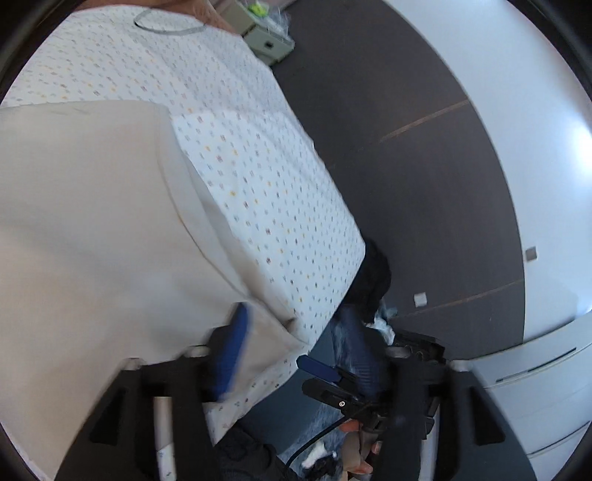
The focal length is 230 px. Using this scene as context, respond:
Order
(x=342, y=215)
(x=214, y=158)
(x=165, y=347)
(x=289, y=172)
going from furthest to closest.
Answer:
(x=342, y=215) > (x=289, y=172) > (x=214, y=158) > (x=165, y=347)

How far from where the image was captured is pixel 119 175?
0.183 m

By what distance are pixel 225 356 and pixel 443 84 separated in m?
1.507

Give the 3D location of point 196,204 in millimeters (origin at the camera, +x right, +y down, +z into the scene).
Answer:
(-113, -52, 246)

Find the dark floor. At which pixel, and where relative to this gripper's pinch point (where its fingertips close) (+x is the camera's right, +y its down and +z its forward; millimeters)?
(407, 185), offset (664, -412, 1058)

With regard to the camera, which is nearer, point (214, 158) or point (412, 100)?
point (214, 158)

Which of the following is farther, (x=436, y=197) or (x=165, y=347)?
(x=436, y=197)

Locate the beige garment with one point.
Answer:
[93,222]

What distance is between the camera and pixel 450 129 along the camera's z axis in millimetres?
929

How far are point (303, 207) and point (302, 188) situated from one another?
4.2cm

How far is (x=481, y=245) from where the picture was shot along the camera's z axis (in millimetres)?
1071

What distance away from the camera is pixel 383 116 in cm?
109.2

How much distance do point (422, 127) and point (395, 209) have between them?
534 mm

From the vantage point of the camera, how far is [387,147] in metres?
1.157

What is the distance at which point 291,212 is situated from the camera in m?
0.416

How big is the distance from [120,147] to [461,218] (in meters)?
1.497

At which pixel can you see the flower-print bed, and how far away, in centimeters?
(259,178), 36.4 centimeters

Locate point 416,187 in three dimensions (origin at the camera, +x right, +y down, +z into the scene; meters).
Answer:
(0.713, -0.365, 1.167)

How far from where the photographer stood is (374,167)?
1.243m

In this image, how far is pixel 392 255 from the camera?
1397mm
